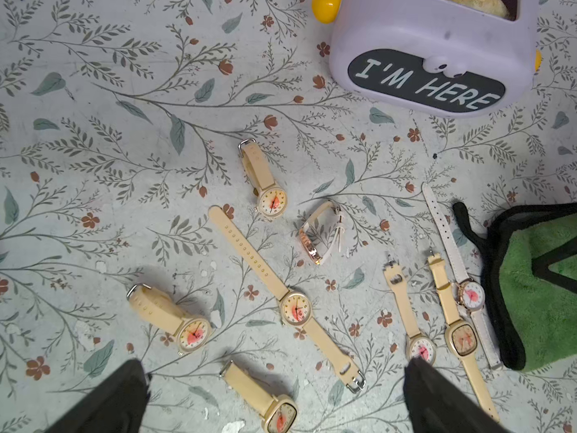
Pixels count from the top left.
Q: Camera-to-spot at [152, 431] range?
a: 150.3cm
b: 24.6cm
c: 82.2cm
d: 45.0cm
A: b
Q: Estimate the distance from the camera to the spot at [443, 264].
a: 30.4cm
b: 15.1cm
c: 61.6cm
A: a
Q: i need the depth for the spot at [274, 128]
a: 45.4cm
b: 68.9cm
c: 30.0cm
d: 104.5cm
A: c
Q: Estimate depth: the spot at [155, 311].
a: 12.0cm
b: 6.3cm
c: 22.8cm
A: c
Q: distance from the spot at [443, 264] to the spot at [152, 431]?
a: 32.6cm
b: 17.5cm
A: a
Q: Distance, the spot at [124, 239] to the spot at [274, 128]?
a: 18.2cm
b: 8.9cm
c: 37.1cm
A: a
